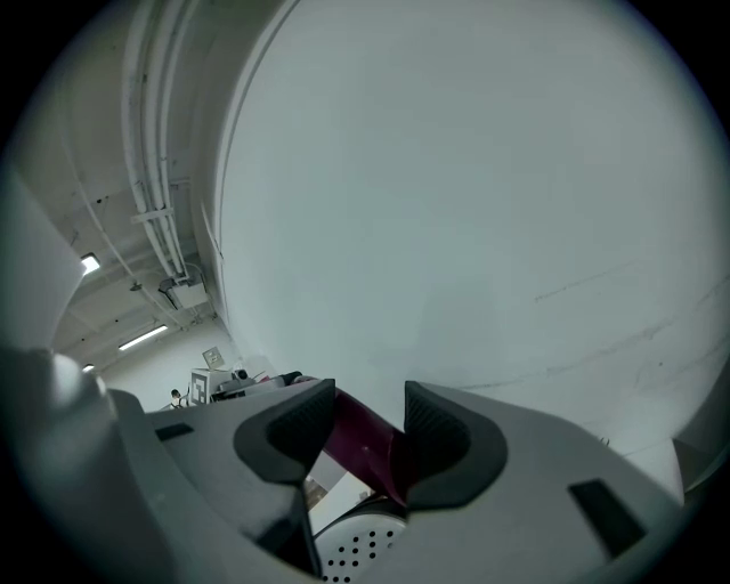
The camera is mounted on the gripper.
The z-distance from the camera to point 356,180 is 23.5cm.
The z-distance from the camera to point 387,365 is 33.2cm.
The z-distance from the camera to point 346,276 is 31.9cm.
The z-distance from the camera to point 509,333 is 17.4cm.
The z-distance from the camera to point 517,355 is 17.2cm.
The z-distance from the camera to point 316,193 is 29.3cm.
